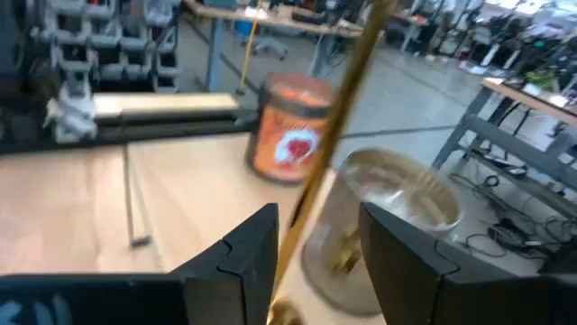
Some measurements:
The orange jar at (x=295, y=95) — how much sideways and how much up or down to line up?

Left 0.007 metres, up 0.024 metres

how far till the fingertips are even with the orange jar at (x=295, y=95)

About 0.155 metres

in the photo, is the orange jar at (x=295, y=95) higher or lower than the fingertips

Higher

